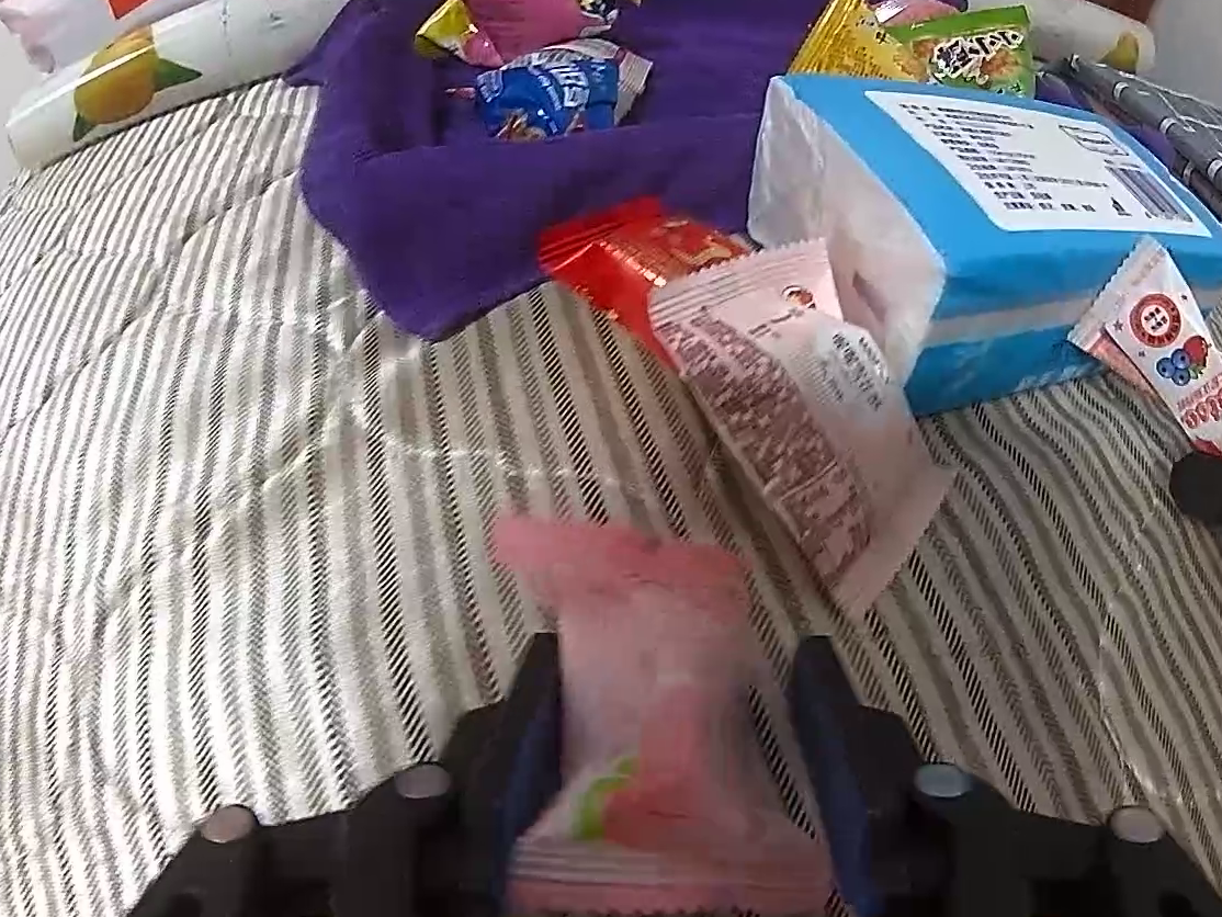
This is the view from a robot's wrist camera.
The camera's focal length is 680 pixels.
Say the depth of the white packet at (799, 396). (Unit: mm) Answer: 136 millimetres
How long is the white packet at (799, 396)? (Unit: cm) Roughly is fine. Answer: 8 centimetres
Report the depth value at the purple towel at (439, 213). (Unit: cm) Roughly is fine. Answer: 15 centimetres
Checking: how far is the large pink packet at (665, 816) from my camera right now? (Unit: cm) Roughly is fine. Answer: 9 centimetres
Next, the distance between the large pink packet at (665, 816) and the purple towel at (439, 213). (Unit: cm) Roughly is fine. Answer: 15 centimetres
